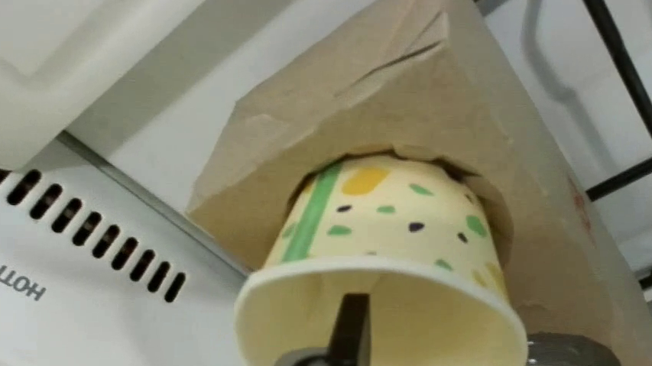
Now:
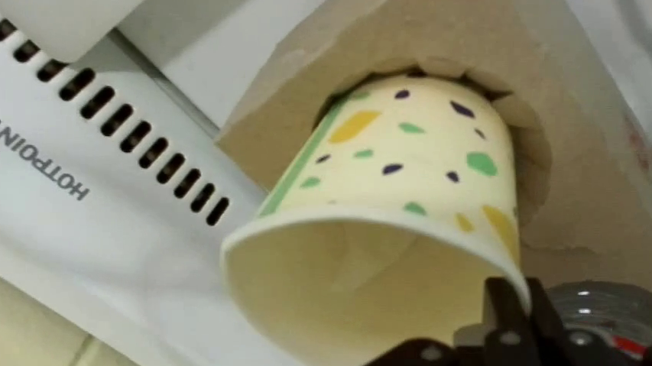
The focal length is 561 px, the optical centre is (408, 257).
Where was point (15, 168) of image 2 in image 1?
out of view
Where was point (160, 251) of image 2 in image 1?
[121, 335]
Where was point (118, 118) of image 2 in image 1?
[67, 212]
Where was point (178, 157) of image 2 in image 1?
[131, 241]
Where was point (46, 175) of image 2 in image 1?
[1, 281]
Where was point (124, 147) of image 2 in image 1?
[76, 240]
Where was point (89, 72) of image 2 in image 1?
[35, 173]
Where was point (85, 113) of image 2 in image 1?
[34, 214]
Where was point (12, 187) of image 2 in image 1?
out of view
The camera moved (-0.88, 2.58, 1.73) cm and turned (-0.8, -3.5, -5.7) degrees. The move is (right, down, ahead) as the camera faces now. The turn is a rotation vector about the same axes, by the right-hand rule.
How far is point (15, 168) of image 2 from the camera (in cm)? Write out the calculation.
In image 1: out of view, so can't triangulate
Depth by eye ≈ 23.8 cm
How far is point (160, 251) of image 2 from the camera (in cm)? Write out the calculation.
In image 1: (121, 335)
Lens distortion: small
Corrected for the turn = (121, 335) rotated by (0.8, 3.5, 5.7) degrees = (158, 299)
Disparity in y = 299 − 251 = 48 px
Pixels from centre = 299 − 257 = 42 px
Depth = (focal length × move down − pixels from centre × move ahead) / disparity = (561 × 2.58 − 42 × 1.73) / 48 = (1447.38 − 72.66) / 48 = 1374.72 / 48 = 28.6 cm
